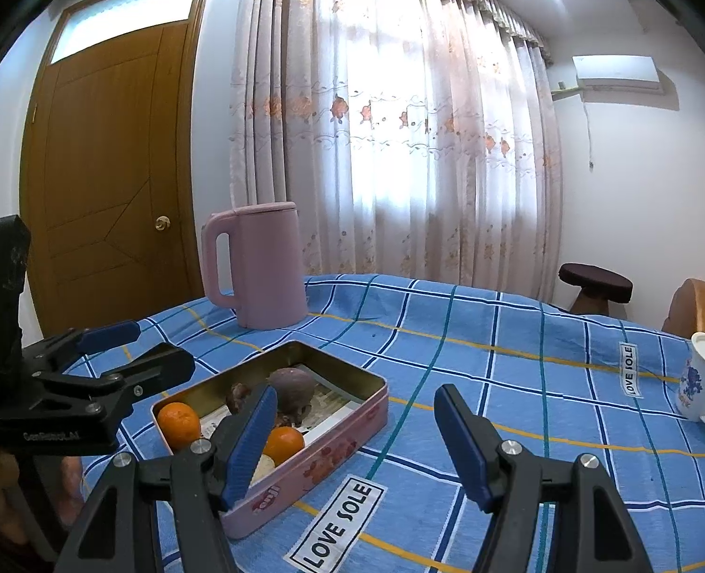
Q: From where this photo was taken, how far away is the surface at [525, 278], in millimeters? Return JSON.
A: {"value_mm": 1881}
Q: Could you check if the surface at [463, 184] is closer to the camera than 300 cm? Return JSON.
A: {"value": true}
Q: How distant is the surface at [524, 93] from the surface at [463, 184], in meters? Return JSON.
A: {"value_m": 1.133}
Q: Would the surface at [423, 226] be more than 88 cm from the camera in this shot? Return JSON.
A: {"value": true}
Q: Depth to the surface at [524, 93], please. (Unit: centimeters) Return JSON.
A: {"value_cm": 150.9}
